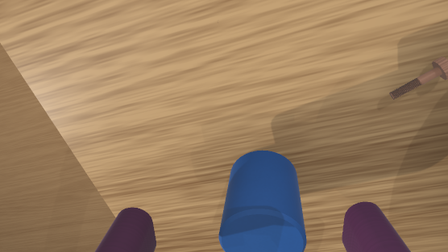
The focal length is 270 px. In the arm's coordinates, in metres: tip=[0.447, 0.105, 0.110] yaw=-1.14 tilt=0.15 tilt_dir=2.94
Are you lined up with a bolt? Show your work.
Bolt: pixel (437, 69)
Spot straight below the gripper: (252, 173)
Gap right in the picture ≈ 0.061 m
Gap up in the picture ≈ 0.048 m
Picture right, in the arm's axes = (cos(yaw), sin(yaw)) = (cos(-1.14), sin(-1.14)) = (0.418, -0.909)
Picture up, in the arm's axes = (-sin(yaw), cos(yaw)) = (0.909, 0.418)
Move = gap right * picture right + gap up * picture up = 0.061 * (0.418, -0.909) + 0.048 * (0.909, 0.418) = (0.069, -0.035) m
Target = tip + move = (0.447, 0.105) + (0.069, -0.035) = (0.516, 0.070) m
Distance to move = sqrt(0.069^2 + (-0.035)^2) = 0.077 m
Lined up (within 0.02 m)? 0.077 >= 0.02, so no
